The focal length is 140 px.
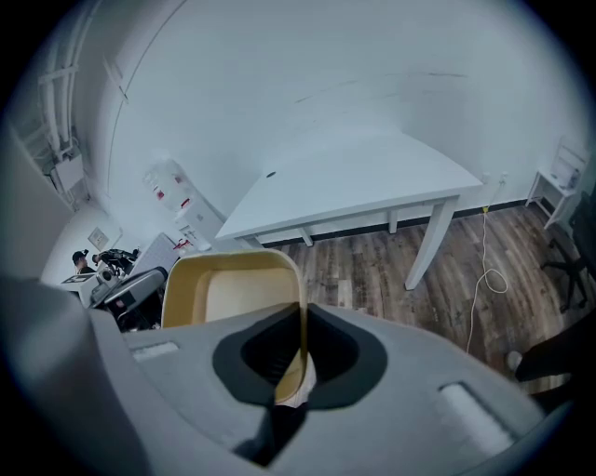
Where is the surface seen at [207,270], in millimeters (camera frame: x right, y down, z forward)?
(-113, 42, 154)

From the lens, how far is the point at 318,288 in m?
1.242

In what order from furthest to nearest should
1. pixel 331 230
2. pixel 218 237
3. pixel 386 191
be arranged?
pixel 331 230
pixel 218 237
pixel 386 191

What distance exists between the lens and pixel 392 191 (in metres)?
0.374

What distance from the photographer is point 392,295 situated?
93.7 cm

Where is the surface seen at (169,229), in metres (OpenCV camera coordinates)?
(-2.278, -0.126, 1.952)

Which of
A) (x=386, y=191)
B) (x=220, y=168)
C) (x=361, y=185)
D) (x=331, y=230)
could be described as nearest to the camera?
(x=386, y=191)

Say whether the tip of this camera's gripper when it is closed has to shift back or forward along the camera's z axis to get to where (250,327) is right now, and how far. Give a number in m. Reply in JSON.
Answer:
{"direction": "back", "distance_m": 0.040}

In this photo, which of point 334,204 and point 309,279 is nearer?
point 334,204

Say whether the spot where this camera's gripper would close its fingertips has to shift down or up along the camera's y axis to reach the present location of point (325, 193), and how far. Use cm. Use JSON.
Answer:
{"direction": "up", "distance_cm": 21.0}

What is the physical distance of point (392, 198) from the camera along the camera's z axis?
35.8 centimetres

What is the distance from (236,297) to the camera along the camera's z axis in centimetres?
14.9

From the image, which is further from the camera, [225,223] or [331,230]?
[331,230]

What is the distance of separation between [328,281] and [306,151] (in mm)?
1119

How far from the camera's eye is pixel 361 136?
820mm

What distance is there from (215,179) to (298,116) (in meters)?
0.990

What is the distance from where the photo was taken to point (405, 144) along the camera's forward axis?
0.560 metres

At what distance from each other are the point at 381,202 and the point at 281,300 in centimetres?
38.8

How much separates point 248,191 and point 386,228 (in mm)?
1476

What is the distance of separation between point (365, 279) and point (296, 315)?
1.222m

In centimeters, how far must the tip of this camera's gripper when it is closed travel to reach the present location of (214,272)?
11.0

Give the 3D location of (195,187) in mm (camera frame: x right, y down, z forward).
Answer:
(-1189, -562, 1352)

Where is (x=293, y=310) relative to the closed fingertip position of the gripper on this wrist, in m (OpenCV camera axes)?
(0.003, -0.001, -0.014)

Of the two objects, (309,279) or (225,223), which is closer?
(225,223)

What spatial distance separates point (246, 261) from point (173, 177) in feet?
5.883

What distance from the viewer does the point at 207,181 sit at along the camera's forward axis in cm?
128.3

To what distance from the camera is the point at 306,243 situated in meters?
1.645
